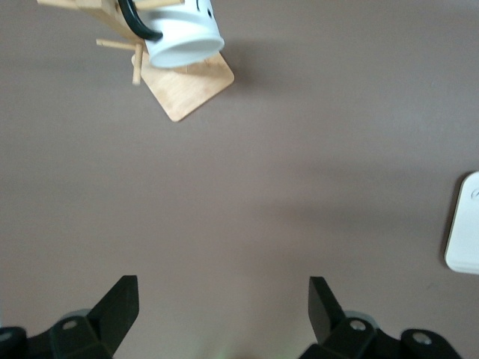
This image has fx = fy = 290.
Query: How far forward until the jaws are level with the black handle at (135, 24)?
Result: 14.4 cm
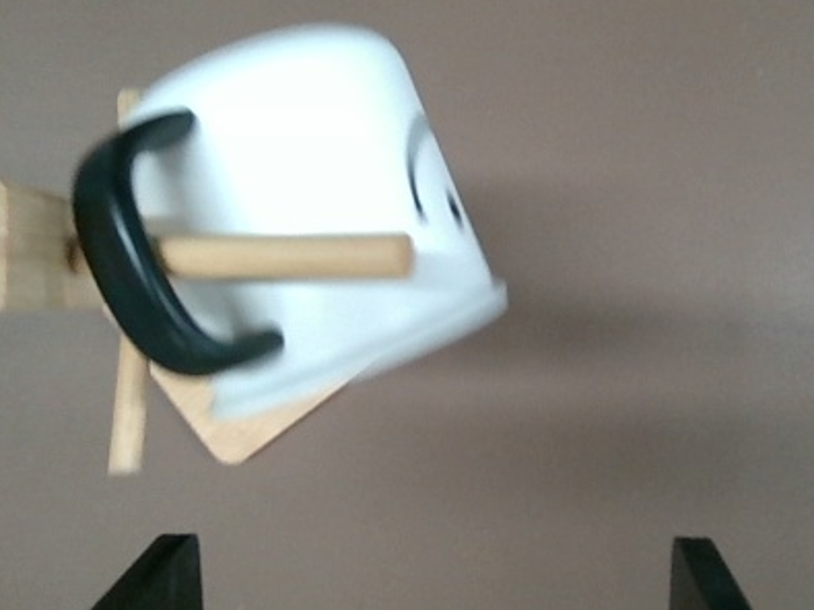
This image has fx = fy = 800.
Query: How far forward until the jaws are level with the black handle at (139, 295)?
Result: 0.6 cm
